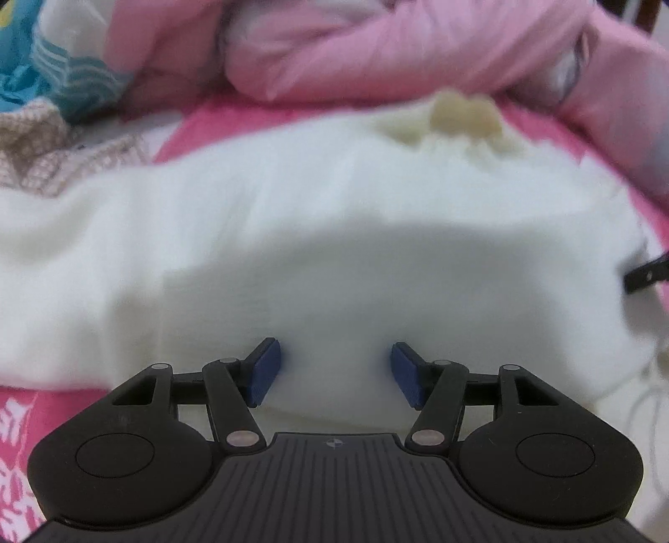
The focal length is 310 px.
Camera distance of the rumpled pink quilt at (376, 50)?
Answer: Maybe 26.4 cm.
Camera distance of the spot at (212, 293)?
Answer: Maybe 18.0 cm.
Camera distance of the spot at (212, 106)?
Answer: Maybe 31.6 cm.
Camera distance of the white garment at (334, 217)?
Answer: Maybe 21.3 cm.
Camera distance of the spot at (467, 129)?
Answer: Maybe 27.5 cm.
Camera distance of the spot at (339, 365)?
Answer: Maybe 16.8 cm.
